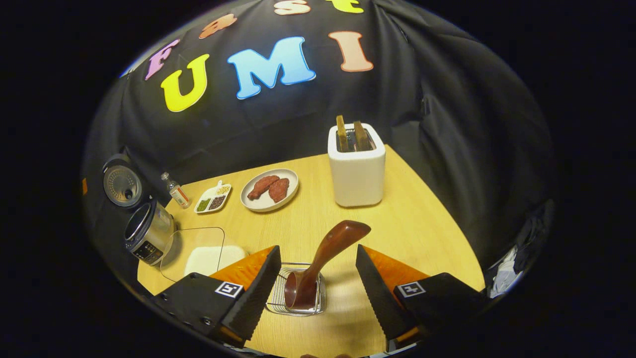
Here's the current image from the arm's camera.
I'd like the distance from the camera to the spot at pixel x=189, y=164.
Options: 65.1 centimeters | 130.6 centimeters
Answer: 65.1 centimeters
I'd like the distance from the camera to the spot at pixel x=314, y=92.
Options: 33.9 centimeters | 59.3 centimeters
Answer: 59.3 centimeters
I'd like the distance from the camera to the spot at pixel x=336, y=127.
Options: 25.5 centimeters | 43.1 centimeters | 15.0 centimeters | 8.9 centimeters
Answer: 43.1 centimeters
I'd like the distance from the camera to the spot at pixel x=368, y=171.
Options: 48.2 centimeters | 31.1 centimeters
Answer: 31.1 centimeters
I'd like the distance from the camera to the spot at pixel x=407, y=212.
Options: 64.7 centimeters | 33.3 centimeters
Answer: 33.3 centimeters
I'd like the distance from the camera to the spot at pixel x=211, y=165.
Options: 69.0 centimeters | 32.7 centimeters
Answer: 69.0 centimeters
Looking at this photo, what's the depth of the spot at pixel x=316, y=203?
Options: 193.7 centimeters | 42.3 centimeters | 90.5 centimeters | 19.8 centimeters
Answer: 42.3 centimeters
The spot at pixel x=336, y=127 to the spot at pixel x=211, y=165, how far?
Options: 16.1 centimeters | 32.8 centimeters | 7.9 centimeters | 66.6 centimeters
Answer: 66.6 centimeters
